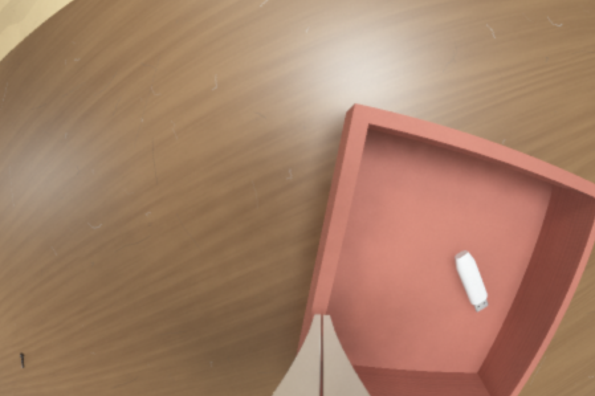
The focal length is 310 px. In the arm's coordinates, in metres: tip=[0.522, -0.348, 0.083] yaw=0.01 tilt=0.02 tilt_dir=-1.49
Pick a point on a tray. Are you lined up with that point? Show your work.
Tray: at (415, 274)
Going straight down, the gripper lands at: (322, 320)
Gap right in the picture ≈ 0.047 m
Gap up in the picture ≈ 0.002 m
Picture right, in the arm's axes = (cos(yaw), sin(yaw)) = (cos(0.01), sin(0.01)) = (1.000, 0.010)
Picture up, in the arm's axes = (-sin(yaw), cos(yaw)) = (-0.010, 1.000)
Move = gap right · picture right + gap up · picture up = 0.047 · (1.000, 0.010) + 0.002 · (-0.010, 1.000) = (0.047, 0.002) m
Target = tip + move = (0.522, -0.348) + (0.047, 0.002) = (0.569, -0.346) m
Distance to move = √(0.047² + 0.002²) = 0.047 m
Lined up (within 0.02 m)? 0.047 ≥ 0.02, so no
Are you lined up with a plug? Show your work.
Plug: at (471, 280)
Going straight down, the gripper lands at: (322, 320)
Gap right in the picture ≈ 0.076 m
Gap up in the picture ≈ 0.001 m
Picture right, in the arm's axes = (cos(yaw), sin(yaw)) = (cos(0.01), sin(0.01)) = (1.000, 0.010)
Picture up, in the arm's axes = (-sin(yaw), cos(yaw)) = (-0.010, 1.000)
Move = gap right · picture right + gap up · picture up = 0.076 · (1.000, 0.010) + 0.001 · (-0.010, 1.000) = (0.076, 0.002) m
Target = tip + move = (0.522, -0.348) + (0.076, 0.002) = (0.598, -0.346) m
Distance to move = √(0.076² + 0.002²) = 0.076 m
Lined up (within 0.02 m)? 0.076 ≥ 0.02, so no
